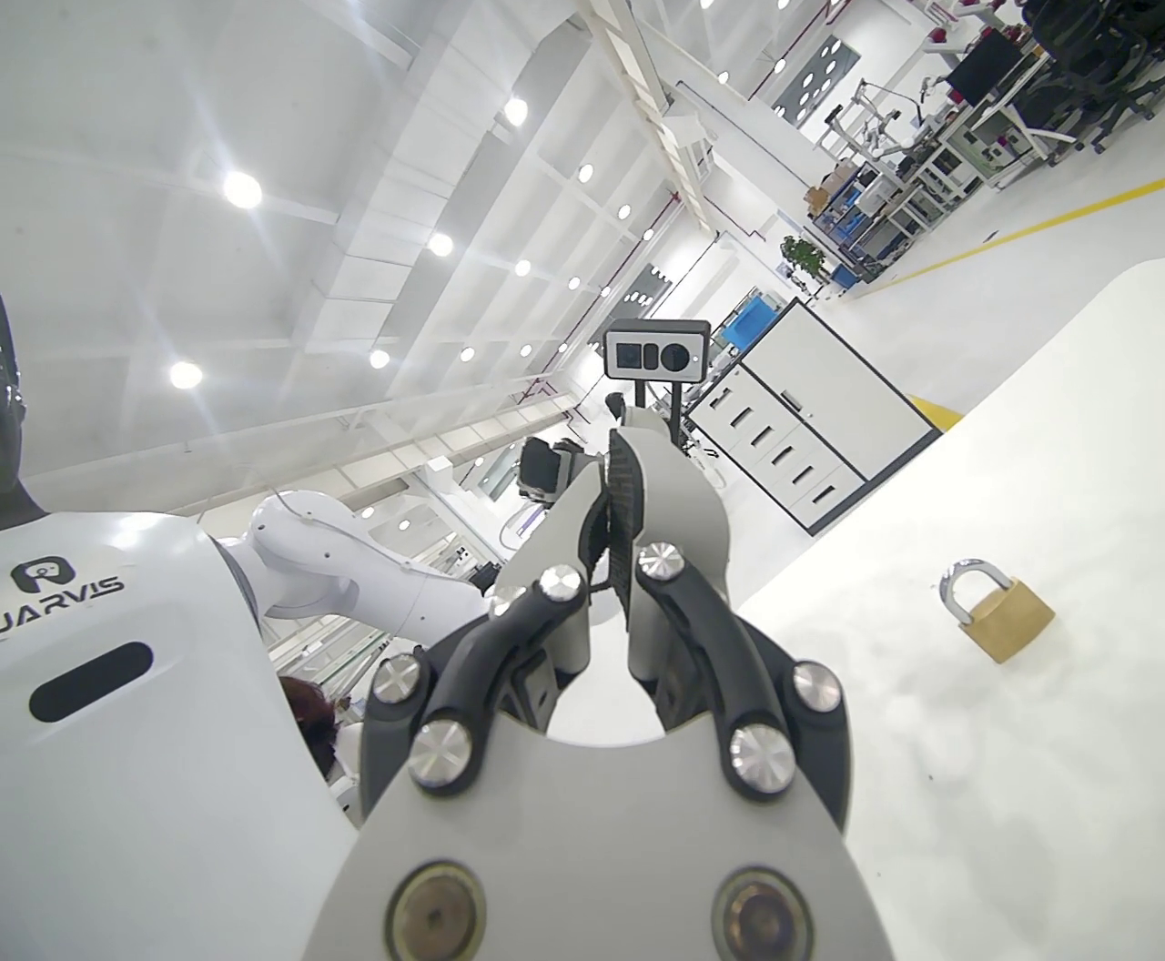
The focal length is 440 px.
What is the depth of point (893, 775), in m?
0.247
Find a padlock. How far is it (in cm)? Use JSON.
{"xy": [1005, 622], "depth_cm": 23.5}
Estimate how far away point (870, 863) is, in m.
0.219
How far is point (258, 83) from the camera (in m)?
2.430
